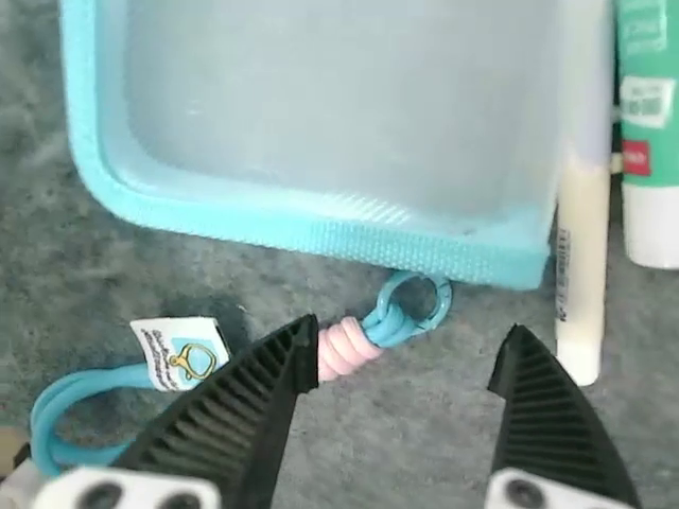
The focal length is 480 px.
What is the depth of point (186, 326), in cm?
16.1
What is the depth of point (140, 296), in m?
0.16
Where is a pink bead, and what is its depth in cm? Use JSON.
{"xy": [345, 349], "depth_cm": 14.8}
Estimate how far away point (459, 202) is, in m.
0.14
